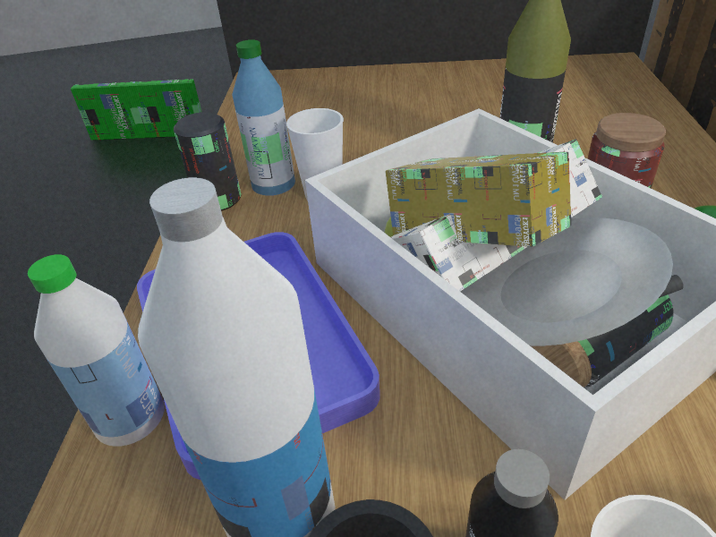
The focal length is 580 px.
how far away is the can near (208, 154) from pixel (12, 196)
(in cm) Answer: 179.0 centimetres
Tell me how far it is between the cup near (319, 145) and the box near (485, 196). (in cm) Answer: 30.2 centimetres
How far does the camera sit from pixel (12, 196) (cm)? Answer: 215.4 centimetres
